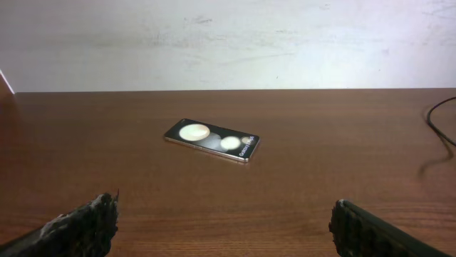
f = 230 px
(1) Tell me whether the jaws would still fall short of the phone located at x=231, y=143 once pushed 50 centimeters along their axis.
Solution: No
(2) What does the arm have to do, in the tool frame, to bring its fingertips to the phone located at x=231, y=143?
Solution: 0.6 centimeters to the right, 13.1 centimeters down, 28.5 centimeters forward
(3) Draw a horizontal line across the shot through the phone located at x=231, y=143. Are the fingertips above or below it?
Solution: Below
